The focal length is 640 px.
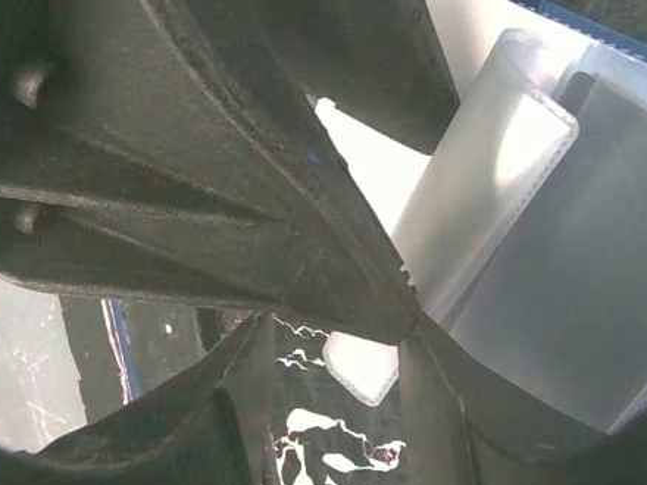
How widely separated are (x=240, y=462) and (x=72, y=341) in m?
0.277

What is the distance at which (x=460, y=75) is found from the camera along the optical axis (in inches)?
6.39

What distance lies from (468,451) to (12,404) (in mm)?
434

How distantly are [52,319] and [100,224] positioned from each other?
10.92 inches

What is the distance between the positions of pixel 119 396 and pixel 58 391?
7.4 cm

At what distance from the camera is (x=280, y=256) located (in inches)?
4.43

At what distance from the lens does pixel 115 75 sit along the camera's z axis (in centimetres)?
9.1

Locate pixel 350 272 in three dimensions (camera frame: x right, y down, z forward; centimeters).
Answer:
(0.5, 0.5, 11.2)

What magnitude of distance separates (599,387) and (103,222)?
10.8 cm

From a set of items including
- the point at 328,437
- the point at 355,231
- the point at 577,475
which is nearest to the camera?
the point at 577,475

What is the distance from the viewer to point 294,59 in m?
0.157

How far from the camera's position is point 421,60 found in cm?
15.2

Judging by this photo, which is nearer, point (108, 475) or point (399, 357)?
point (108, 475)

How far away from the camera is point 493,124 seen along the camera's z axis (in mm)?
133

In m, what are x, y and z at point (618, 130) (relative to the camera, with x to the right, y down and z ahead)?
(0.061, -0.023, 0.130)

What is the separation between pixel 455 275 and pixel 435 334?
0.077 ft

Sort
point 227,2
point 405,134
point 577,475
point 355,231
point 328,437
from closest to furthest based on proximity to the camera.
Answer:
1. point 577,475
2. point 227,2
3. point 355,231
4. point 405,134
5. point 328,437

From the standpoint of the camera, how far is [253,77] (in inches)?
3.30

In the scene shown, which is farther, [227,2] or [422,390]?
[422,390]

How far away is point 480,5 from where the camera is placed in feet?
0.511

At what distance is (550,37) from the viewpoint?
0.468ft

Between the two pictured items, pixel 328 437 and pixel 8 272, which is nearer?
pixel 8 272

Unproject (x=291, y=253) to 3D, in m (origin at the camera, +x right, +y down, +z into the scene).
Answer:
(-0.005, 0.002, 0.111)
